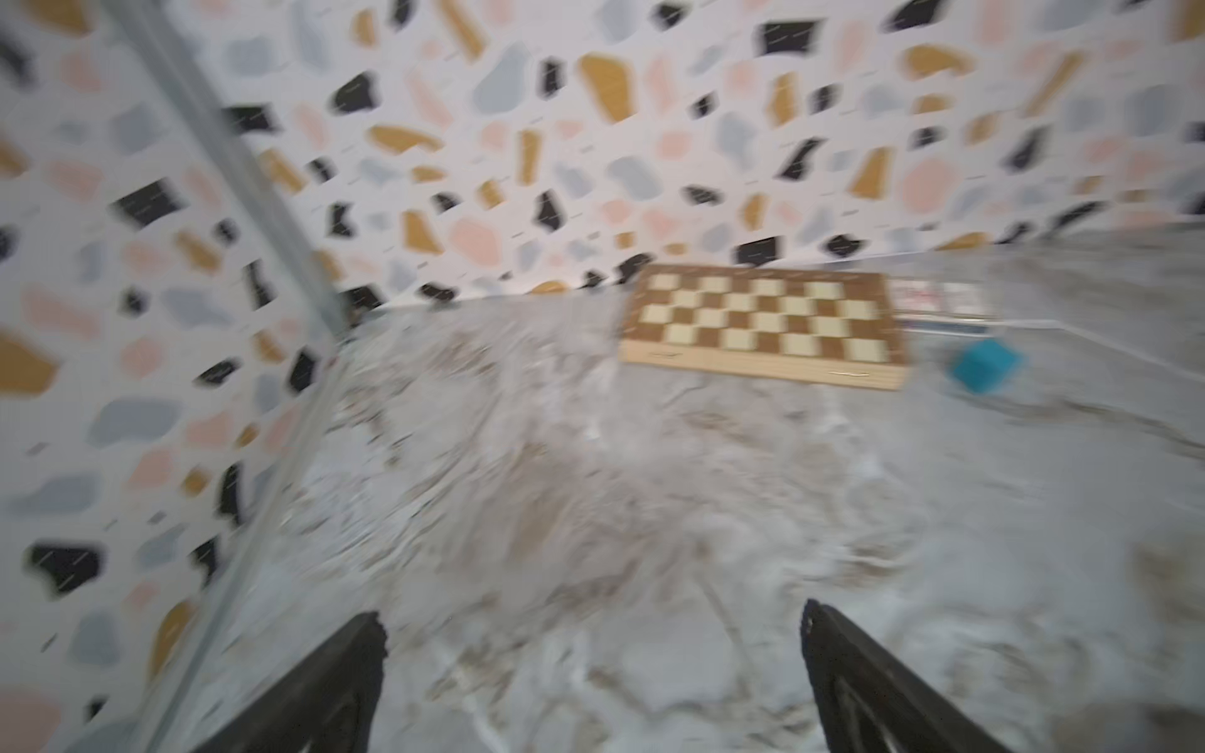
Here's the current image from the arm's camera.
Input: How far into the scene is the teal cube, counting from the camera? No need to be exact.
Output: 333 millimetres
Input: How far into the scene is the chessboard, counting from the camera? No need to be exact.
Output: 378 millimetres
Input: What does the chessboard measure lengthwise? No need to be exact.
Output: 239 millimetres
